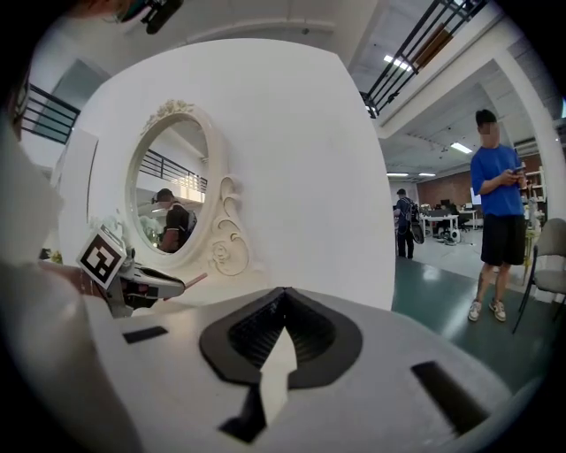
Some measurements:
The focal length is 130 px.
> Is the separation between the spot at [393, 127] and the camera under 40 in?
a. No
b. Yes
a.
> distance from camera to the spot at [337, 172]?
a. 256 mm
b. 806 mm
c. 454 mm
c.
